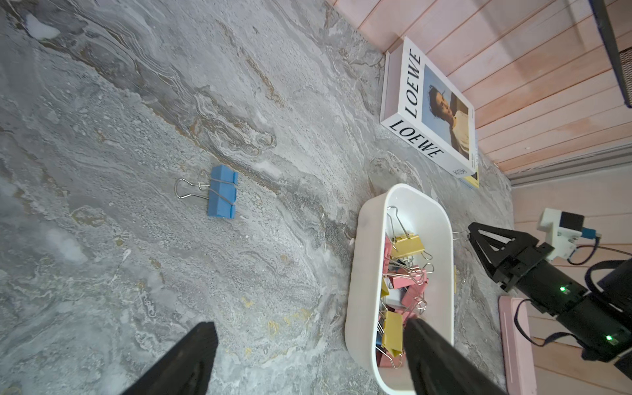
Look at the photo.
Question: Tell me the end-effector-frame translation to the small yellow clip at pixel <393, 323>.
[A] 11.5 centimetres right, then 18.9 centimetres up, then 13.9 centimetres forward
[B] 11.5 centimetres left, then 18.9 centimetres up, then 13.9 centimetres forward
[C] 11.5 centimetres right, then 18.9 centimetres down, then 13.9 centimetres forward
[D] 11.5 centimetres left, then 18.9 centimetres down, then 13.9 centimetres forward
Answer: [C] 11.5 centimetres right, then 18.9 centimetres down, then 13.9 centimetres forward

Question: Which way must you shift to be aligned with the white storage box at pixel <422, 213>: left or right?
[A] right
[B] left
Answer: [A] right

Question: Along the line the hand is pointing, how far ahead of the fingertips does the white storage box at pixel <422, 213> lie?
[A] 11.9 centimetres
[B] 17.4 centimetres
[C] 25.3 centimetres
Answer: [C] 25.3 centimetres

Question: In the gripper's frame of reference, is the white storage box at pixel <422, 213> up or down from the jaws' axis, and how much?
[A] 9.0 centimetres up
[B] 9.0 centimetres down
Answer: [B] 9.0 centimetres down

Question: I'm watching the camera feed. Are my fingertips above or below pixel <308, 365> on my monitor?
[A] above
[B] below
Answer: [A] above

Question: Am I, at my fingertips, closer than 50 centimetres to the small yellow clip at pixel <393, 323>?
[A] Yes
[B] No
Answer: [A] Yes

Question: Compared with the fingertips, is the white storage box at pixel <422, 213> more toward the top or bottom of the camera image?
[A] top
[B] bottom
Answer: [A] top

